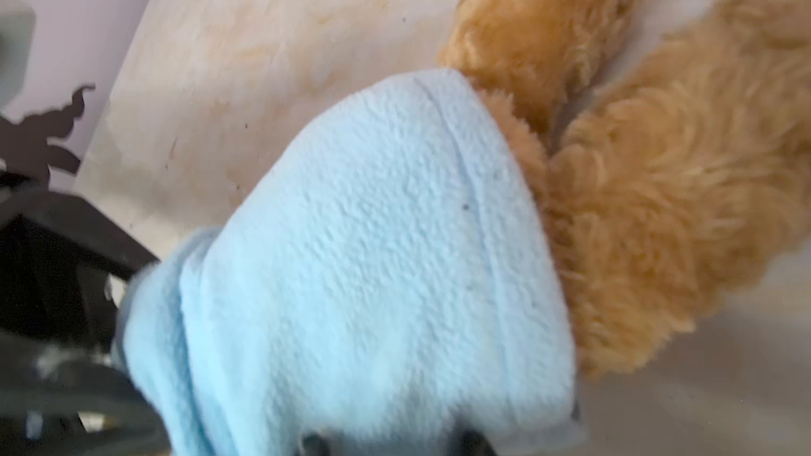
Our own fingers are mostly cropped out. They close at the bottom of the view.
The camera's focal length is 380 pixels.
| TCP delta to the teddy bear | right 0.09 m, up 0.07 m and forward 0.02 m |
